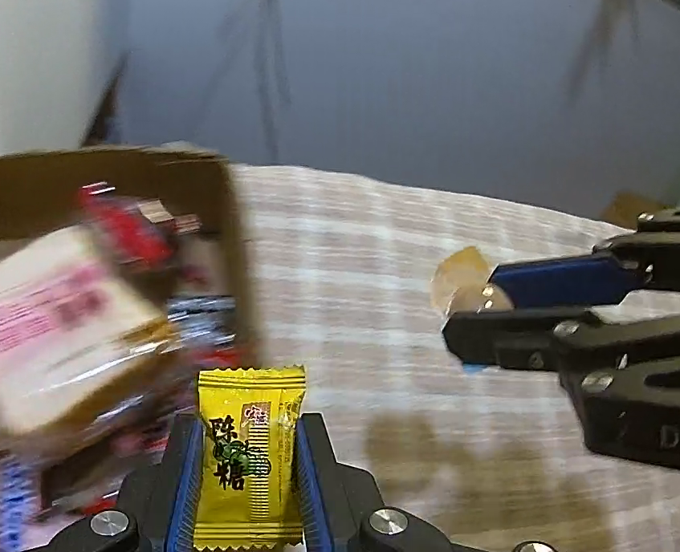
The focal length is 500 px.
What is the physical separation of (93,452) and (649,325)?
0.20 meters

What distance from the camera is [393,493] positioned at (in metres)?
0.23

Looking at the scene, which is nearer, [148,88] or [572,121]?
[148,88]

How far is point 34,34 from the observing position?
316mm

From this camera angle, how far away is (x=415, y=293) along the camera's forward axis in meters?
0.30

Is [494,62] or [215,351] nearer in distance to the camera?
[215,351]

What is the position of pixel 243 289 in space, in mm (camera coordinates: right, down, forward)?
(-43, 6, 216)

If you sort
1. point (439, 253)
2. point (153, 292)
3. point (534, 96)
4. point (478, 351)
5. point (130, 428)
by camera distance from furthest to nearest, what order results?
point (534, 96) > point (439, 253) > point (153, 292) > point (130, 428) > point (478, 351)

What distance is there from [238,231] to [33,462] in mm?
138

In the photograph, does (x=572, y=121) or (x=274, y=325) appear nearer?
(x=274, y=325)

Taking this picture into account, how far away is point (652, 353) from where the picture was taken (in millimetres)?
99

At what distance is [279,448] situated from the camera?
0.12 metres

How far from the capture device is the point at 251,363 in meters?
0.20

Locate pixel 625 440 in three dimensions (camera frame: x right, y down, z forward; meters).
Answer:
(0.059, 0.031, 0.083)

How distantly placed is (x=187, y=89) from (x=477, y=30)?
1.465 ft

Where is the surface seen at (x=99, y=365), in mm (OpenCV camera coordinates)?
(-91, 34, 171)

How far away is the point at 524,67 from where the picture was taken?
0.69 m

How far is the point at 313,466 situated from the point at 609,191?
40.45 inches

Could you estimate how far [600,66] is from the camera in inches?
27.02

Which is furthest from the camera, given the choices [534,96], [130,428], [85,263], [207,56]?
[534,96]

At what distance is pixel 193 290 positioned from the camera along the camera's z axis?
10.15 inches

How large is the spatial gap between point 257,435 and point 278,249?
0.19 m

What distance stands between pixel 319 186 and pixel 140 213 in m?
0.15
